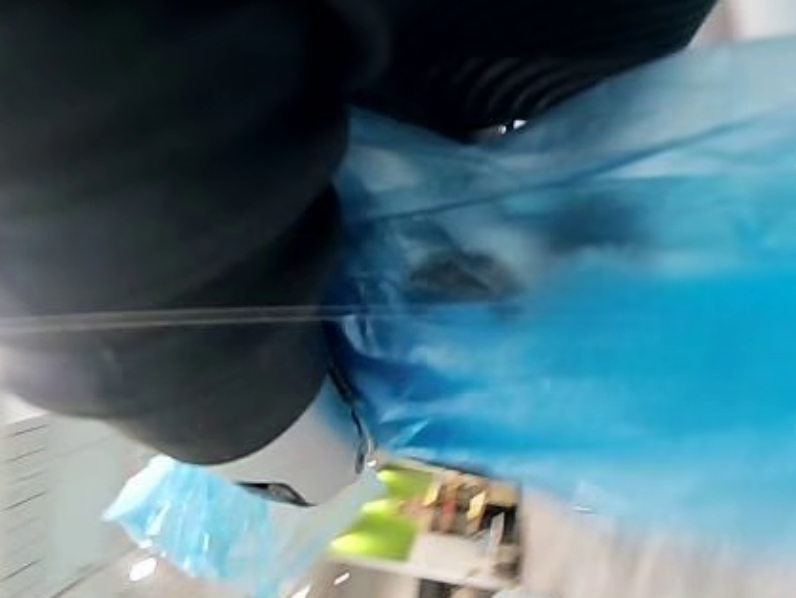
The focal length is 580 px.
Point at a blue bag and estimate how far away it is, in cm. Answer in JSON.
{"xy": [722, 302], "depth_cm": 7.8}
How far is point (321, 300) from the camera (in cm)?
8.9
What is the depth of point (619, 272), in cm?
8.0
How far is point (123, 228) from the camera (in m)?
0.061
